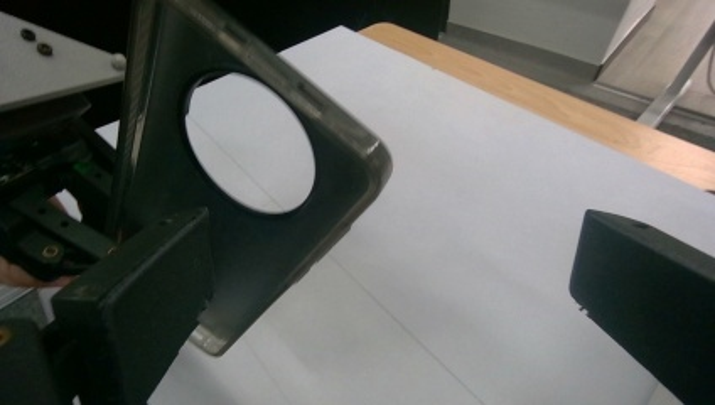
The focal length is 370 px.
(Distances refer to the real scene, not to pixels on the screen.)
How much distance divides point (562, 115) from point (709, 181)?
0.525ft

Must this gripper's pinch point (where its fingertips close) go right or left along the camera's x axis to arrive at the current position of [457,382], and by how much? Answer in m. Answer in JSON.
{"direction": "right", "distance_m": 0.059}

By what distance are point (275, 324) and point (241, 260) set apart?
0.140m

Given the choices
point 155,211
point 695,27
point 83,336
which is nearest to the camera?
point 83,336

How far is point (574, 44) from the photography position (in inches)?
61.90

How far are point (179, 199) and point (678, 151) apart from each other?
50.6 cm

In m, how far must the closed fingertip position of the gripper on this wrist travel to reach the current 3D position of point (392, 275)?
0.196

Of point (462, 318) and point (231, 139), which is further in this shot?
point (231, 139)

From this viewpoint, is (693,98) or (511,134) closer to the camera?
(511,134)

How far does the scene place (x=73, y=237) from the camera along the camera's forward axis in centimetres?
15.9

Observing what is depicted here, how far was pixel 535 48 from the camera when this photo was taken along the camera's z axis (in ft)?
5.507

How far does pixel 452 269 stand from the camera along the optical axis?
0.301m

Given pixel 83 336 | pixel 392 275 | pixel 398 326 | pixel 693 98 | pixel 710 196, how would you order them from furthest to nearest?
pixel 693 98 → pixel 710 196 → pixel 392 275 → pixel 398 326 → pixel 83 336

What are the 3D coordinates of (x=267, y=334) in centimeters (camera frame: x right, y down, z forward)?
(-6.6, 9.9, 27.1)

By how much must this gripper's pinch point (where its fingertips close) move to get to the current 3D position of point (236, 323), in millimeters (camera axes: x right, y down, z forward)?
(-66, 51, 62)

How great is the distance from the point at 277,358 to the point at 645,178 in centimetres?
37.7

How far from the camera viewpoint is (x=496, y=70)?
0.541m

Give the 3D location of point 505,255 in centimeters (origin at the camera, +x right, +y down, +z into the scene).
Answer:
(12.5, 4.5, 30.8)

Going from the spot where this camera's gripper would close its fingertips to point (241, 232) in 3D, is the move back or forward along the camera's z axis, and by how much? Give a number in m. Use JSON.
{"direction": "forward", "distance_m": 0.035}

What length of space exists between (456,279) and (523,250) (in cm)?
6.6

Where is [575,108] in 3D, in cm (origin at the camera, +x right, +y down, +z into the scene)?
(28.1, -11.9, 46.8)

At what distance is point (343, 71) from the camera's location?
514 millimetres

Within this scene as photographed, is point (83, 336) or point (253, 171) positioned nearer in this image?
point (83, 336)

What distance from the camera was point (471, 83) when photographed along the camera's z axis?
1.701ft

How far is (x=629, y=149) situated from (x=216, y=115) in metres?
0.491

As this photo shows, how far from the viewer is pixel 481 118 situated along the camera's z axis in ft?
1.411

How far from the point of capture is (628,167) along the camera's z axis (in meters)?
0.366
